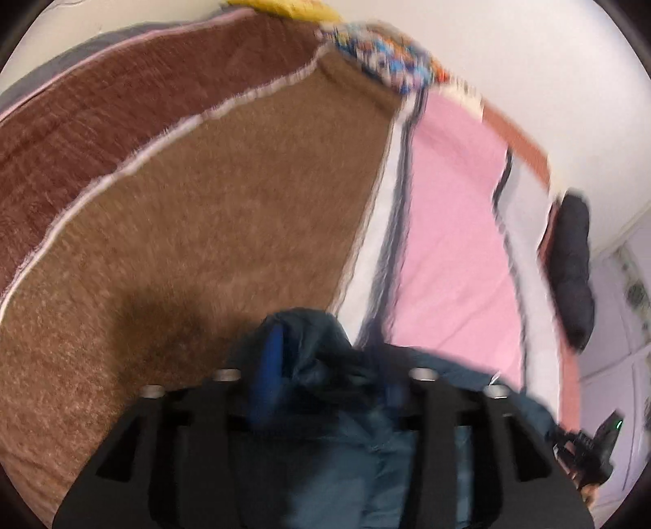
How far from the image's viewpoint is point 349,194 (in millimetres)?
335

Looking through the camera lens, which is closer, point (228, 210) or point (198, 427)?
point (198, 427)

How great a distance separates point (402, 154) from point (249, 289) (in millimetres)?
454

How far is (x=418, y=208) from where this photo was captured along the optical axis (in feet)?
1.306

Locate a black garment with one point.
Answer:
(570, 265)

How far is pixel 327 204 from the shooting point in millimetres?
307

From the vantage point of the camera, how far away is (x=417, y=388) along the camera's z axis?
0.073 metres

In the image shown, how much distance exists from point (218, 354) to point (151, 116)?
338 mm

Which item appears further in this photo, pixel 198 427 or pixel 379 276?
pixel 379 276

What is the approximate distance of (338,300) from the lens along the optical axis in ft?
0.805

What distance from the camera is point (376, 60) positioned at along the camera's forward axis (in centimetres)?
54.0

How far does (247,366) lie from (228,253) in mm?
156

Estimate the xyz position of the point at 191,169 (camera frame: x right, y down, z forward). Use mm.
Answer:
(-150, -112, 244)

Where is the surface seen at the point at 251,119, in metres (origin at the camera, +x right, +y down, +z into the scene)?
(-0.112, -0.235, 0.338)

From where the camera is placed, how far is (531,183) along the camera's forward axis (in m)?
0.680

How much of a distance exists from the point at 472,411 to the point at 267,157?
333 mm

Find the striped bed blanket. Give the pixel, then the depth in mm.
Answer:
(228, 212), 241 mm

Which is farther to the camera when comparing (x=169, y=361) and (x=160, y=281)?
(x=160, y=281)

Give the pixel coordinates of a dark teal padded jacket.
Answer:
[325,366]

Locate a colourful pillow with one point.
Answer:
(387, 61)

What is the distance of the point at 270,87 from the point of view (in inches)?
16.71
